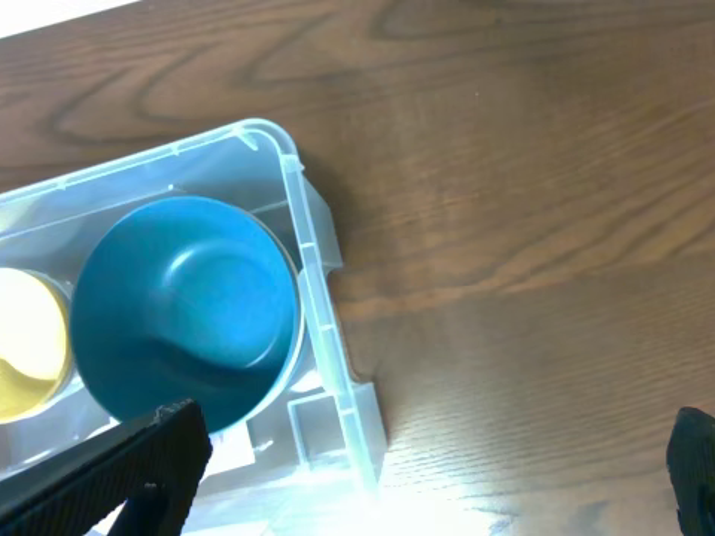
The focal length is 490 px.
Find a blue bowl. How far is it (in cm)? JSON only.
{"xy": [188, 314], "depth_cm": 39.5}
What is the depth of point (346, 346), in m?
0.419
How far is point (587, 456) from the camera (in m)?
0.392
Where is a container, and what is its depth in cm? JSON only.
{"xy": [294, 468], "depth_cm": 41.2}
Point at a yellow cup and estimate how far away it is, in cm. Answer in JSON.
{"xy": [12, 311], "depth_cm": 38.4}
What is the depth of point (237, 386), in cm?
37.9
